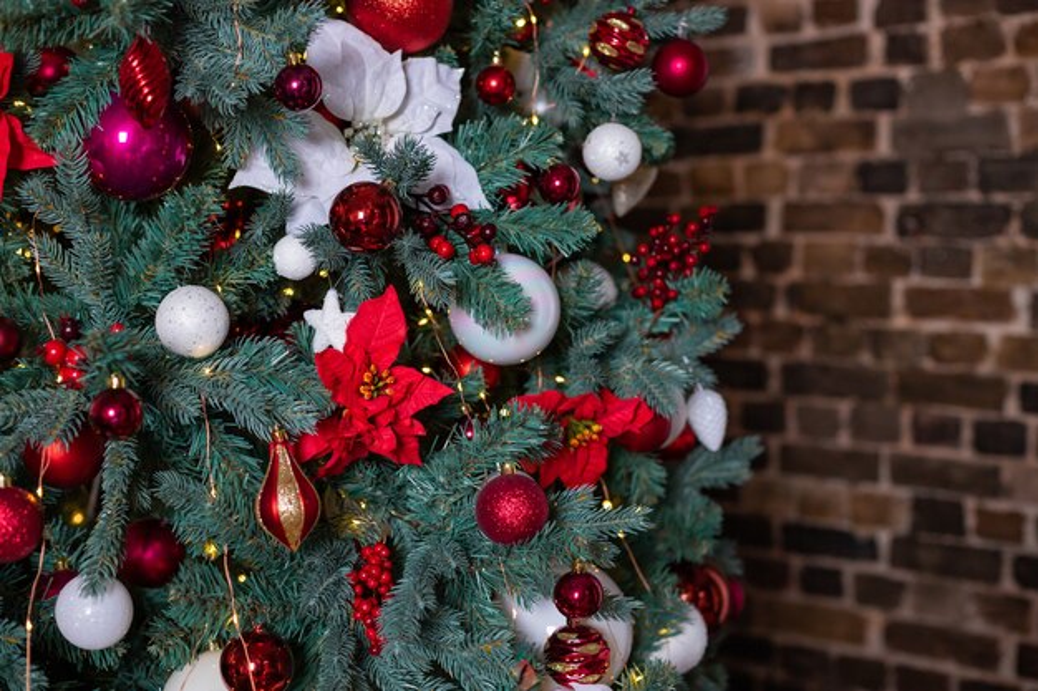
object width the glitter white ornament at 523,337: 0.4 feet.
distance from camera to the white christmas ball at 552,620: 5.9 feet.
the pink ornament at 138,153_width: 0.4 feet.
the white christmas ball at 552,620_width: 0.5 feet.
viewer distance to the glitter white ornament at 523,337: 5.8 feet.
the red christmas ball at 67,459 span: 0.3 feet.
the white christmas ball at 552,620–the red christmas ball at 67,459 distance: 1.9 feet.
